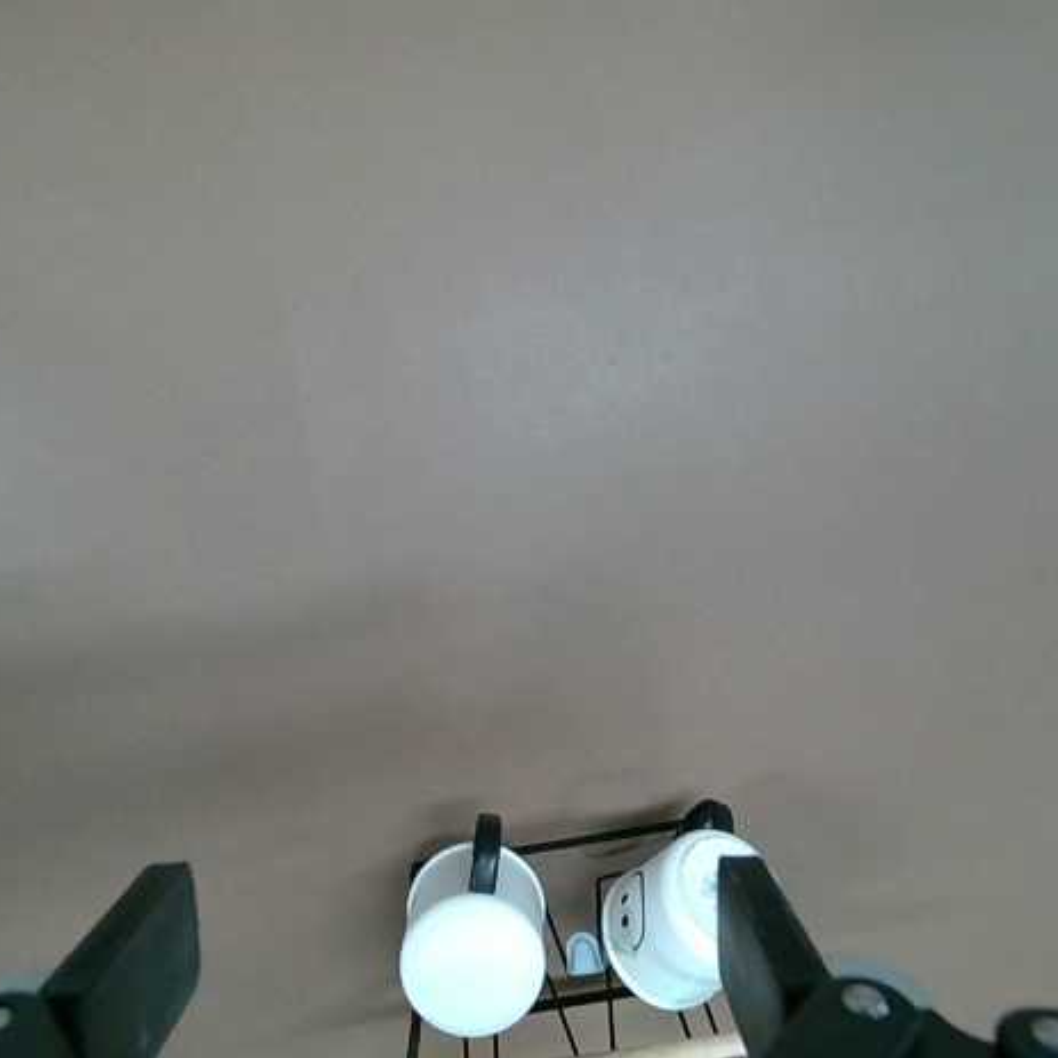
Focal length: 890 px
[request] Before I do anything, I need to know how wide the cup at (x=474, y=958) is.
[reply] Looks like 8.2 cm.
